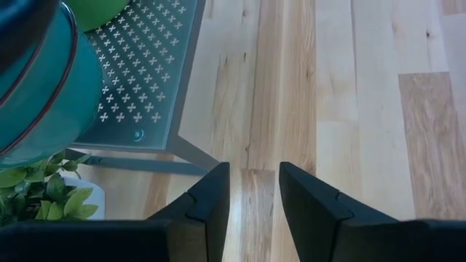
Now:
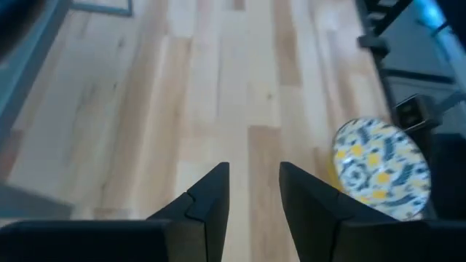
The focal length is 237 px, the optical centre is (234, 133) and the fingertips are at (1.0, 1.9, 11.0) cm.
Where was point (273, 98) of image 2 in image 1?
[434, 36]
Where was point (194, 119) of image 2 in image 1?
[329, 76]
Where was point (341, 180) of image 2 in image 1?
out of view
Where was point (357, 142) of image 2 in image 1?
out of view
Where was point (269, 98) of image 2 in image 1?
[427, 37]
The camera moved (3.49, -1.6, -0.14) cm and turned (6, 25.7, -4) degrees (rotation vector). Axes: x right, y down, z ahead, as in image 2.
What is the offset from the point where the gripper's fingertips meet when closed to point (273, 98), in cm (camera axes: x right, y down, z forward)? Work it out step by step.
In image 1: (434, 36)
Lens distortion: small, but the point shifts too little to triangulate reliably
Depth by eye: about 34.9 cm
Right of the camera = (x - centre x) * depth / focal length = (273 - 234) * 34.9 / 237 = 5.7 cm
Down from the camera = (y - centre y) * depth / focal length = (98 - 133) * 34.9 / 237 = -5.2 cm
Offset = (right, down, depth) - fingertips = (5.7, -5.2, 34.9) - (1.0, 1.9, 11.0) = (4.7, -7.1, 23.9) cm
Is that point where the fingertips would close? no
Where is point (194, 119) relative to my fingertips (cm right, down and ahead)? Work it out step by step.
In image 1: (329, 76)
Lens distortion: small
Corrected for the turn = (329, 76) rotated by (-6, -25.7, 4) degrees = (220, 108)
Parallax in x = 220 - 194 = 26 px
Pixels from centre = 220 - 234 = -14 px
Depth = (focal length * move right - pixels from centre * move ahead) / parallax = (237 * 3.49 - (-14) * (-0.14)) / 26 = (827.13 - 1.96) / 26 = 825.17 / 26 = 31.7 cm
Right of the camera = (x - centre x) * depth / focal length = (194 - 234) * 31.7 / 237 = -5.4 cm
Down from the camera = (y - centre y) * depth / focal length = (119 - 133) * 31.7 / 237 = -1.9 cm
Offset = (right, down, depth) - fingertips = (-5.4, -1.9, 31.7) - (1.0, 1.9, 11.0) = (-6.4, -3.8, 20.7) cm
Is that point where the fingertips would close? no
